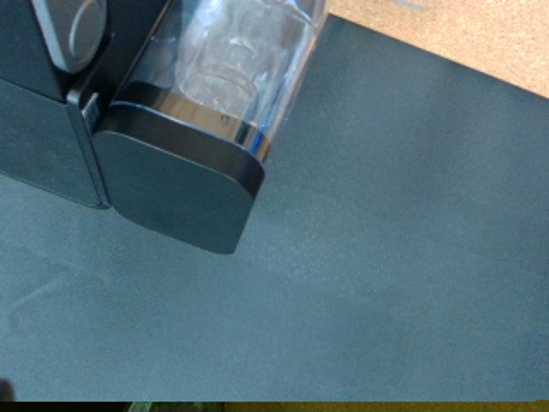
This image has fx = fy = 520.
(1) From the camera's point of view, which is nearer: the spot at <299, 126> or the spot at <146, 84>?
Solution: The spot at <146, 84>.
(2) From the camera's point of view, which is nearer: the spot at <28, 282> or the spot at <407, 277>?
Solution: The spot at <28, 282>.
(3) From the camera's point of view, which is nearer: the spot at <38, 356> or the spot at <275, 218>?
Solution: The spot at <38, 356>.
